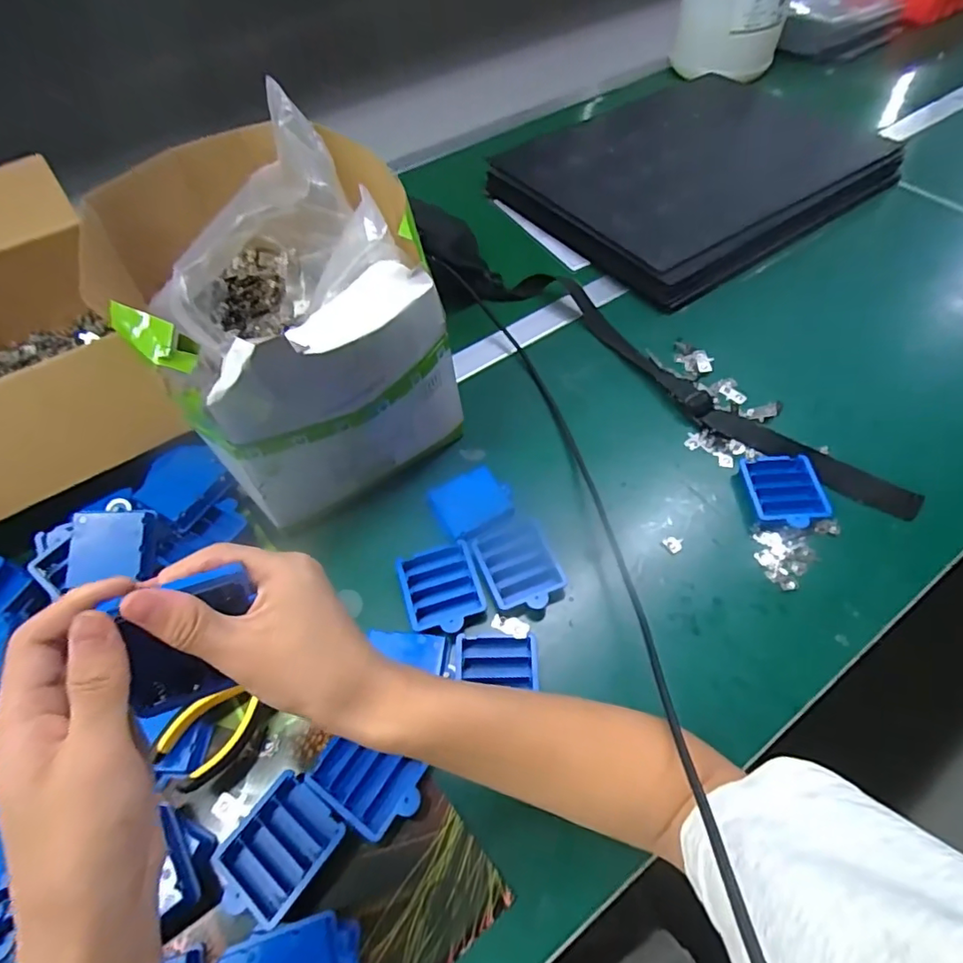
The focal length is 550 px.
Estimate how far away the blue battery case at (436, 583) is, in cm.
48.6
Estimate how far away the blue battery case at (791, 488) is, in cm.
52.9
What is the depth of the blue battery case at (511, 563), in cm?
49.9
